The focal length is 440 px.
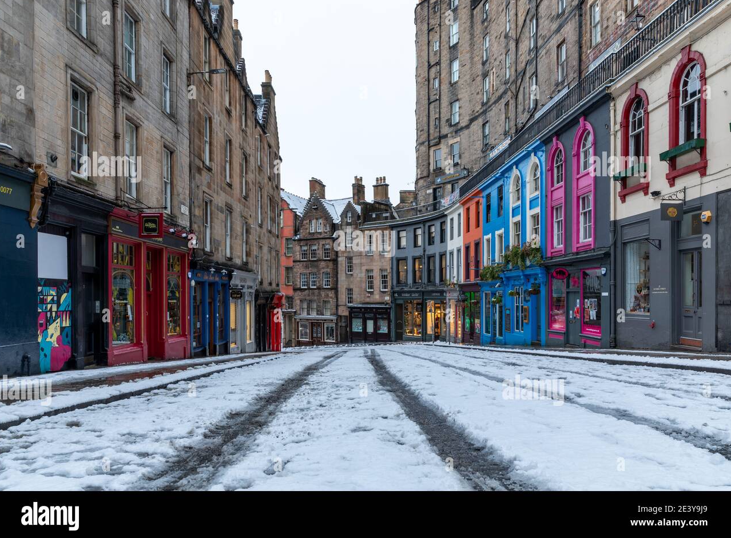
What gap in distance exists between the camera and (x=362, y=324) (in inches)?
1768

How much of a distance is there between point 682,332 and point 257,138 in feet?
74.5

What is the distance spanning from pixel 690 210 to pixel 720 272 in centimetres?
207

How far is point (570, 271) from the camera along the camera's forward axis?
1830 centimetres

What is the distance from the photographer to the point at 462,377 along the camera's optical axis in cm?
678

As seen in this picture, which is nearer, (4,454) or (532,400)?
(4,454)

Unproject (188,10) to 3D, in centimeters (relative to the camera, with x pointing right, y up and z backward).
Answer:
(-662, 965, -1625)

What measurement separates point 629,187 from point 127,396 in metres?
15.3

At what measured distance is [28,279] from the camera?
8.08 meters

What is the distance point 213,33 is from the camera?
61.3 feet

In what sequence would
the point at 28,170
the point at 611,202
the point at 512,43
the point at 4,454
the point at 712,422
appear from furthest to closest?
the point at 512,43
the point at 611,202
the point at 28,170
the point at 712,422
the point at 4,454

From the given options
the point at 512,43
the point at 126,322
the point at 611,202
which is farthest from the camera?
the point at 512,43

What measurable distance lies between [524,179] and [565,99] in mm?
4757

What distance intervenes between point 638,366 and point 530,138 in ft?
52.6

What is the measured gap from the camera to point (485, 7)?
34.2m

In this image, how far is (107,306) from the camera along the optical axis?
1063 centimetres

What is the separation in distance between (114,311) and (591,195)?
54.0 feet

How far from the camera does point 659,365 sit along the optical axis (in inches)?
327

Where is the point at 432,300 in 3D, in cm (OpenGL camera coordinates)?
(603, -287, -3943)

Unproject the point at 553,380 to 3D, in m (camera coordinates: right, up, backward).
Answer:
(2.75, -1.63, -6.38)

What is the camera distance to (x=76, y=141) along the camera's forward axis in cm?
990

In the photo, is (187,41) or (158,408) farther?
(187,41)
